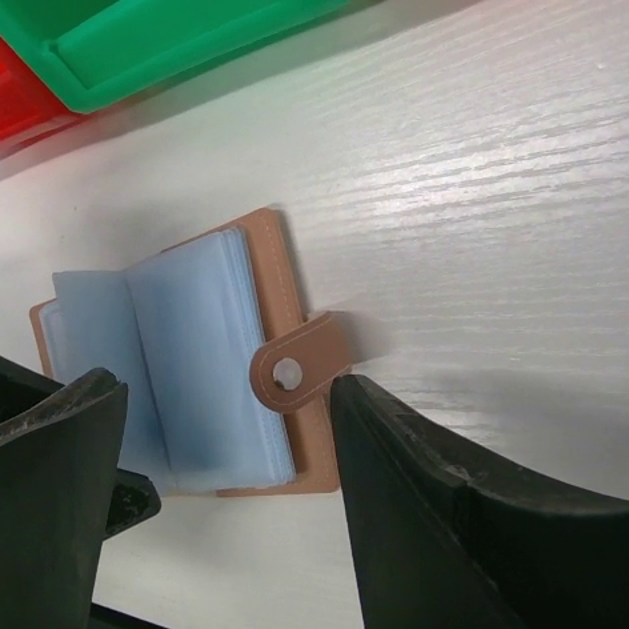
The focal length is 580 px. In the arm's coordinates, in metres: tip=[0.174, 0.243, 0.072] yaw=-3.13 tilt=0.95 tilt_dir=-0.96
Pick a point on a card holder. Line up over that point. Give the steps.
Card holder: pixel (300, 359)
Going straight down, the gripper lands at: (335, 353)
Gap right in the picture ~ -0.009 m
Gap up in the picture ~ -0.002 m
Picture right, in the arm's axes = (cos(yaw), sin(yaw)) = (cos(-3.13), sin(-3.13)) = (-1.000, -0.012)
Picture up, in the arm's axes = (-sin(yaw), cos(yaw)) = (0.012, -1.000)
Move = gap right * picture right + gap up * picture up = -0.009 * (-1.000, -0.012) + (-0.002) * (0.012, -1.000) = (0.009, 0.002) m
Goal = tip + move = (0.174, 0.243) + (0.009, 0.002) = (0.183, 0.245) m
Length of the move = sqrt(0.009**2 + 0.002**2) = 0.009 m
Lined up already (within 0.02 m)? 0.009 < 0.02, so yes
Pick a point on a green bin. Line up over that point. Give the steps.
Green bin: pixel (100, 47)
Going straight down, the gripper lands at: (335, 353)
Gap right in the picture ~ -0.074 m
Gap up in the picture ~ 0.104 m
Picture right, in the arm's axes = (cos(yaw), sin(yaw)) = (cos(-3.13), sin(-3.13)) = (-1.000, -0.012)
Picture up, in the arm's axes = (-sin(yaw), cos(yaw)) = (0.012, -1.000)
Move = gap right * picture right + gap up * picture up = -0.074 * (-1.000, -0.012) + 0.104 * (0.012, -1.000) = (0.075, -0.103) m
Goal = tip + move = (0.174, 0.243) + (0.075, -0.103) = (0.249, 0.140) m
Length of the move = sqrt(0.075**2 + (-0.103)**2) = 0.127 m
Lined up already (within 0.02 m)? 0.127 >= 0.02, so no
